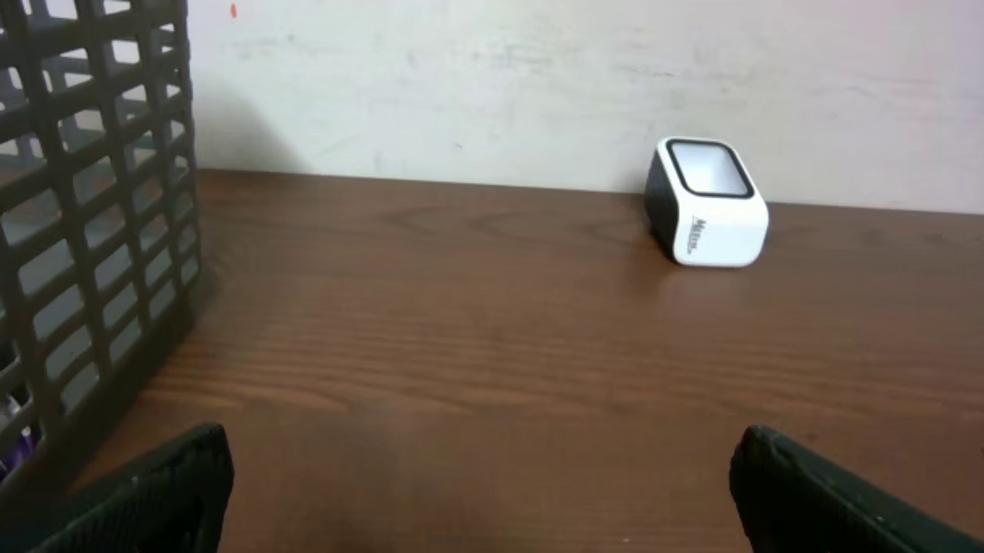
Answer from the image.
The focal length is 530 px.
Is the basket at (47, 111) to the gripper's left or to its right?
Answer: Left.
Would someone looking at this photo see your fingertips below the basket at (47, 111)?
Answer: Yes.
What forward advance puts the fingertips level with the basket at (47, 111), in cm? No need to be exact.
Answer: 13 cm.
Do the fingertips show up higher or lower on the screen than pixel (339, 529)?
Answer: Higher.
